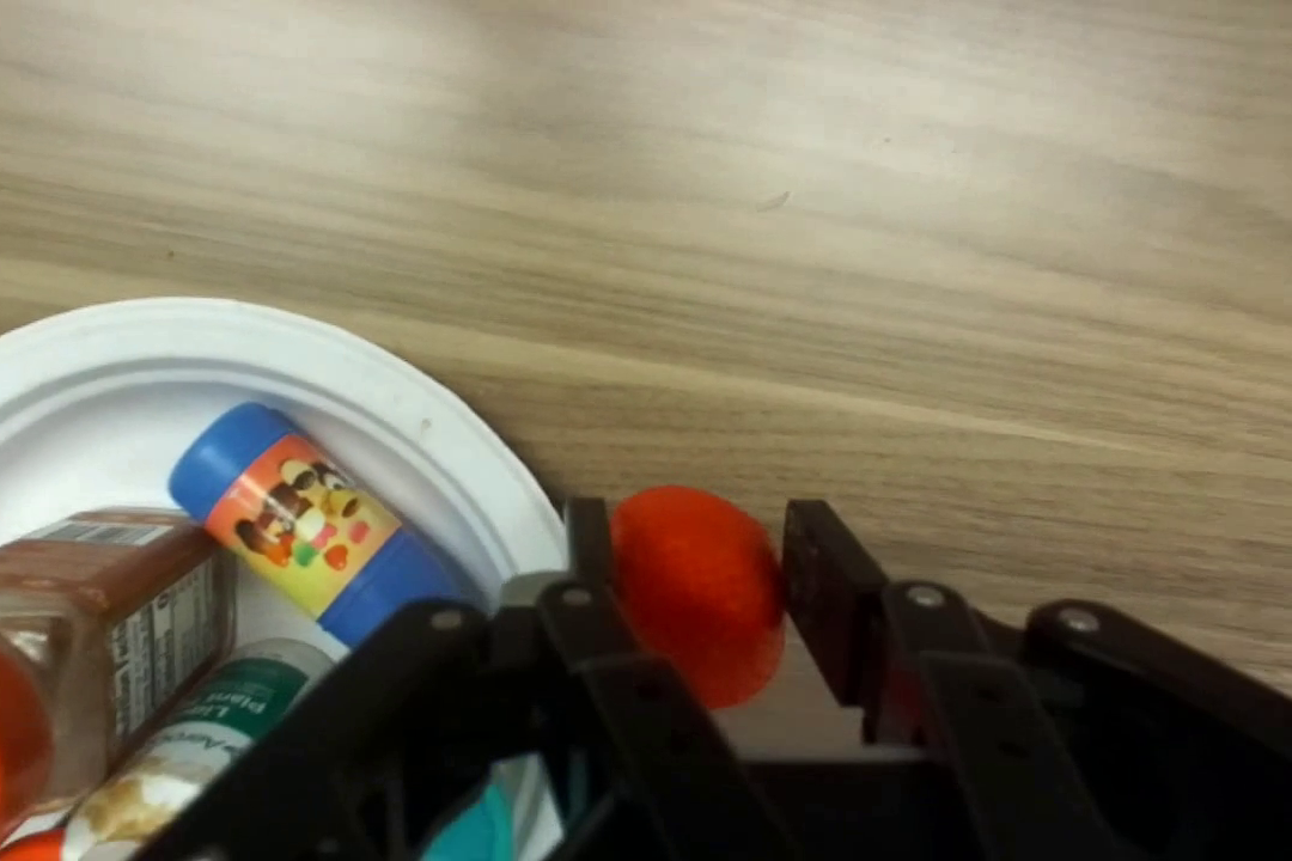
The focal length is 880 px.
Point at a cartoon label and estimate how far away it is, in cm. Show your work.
Position in the image: (294, 518)
Edges: (243, 473), (358, 572)
Size in the image = √((358 - 243)² + (572 - 473)²) = 152 px
True size ≈ 3.6 cm
Depth = focal length × true size / size in the image = 880 × 3.6 / 152 = 20.8 cm
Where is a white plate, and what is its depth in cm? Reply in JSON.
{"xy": [44, 432], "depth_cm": 23.4}
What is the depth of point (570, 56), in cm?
22.3
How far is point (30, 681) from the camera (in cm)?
15.5
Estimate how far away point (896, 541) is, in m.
0.24
